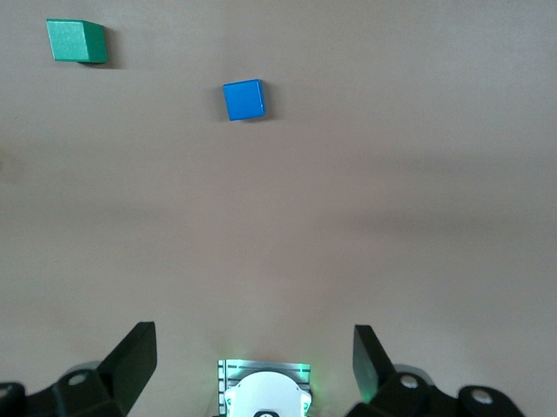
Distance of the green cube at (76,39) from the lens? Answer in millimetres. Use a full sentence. The range from the camera to the green cube at (76,39) is 439 mm.
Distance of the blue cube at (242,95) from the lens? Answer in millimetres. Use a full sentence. The range from the camera to the blue cube at (242,95) is 464 mm.
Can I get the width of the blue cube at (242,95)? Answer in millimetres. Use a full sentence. In reality, the blue cube at (242,95) is 52 mm wide.
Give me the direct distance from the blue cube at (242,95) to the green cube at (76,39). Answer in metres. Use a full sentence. The direct distance between the blue cube at (242,95) and the green cube at (76,39) works out to 0.228 m.
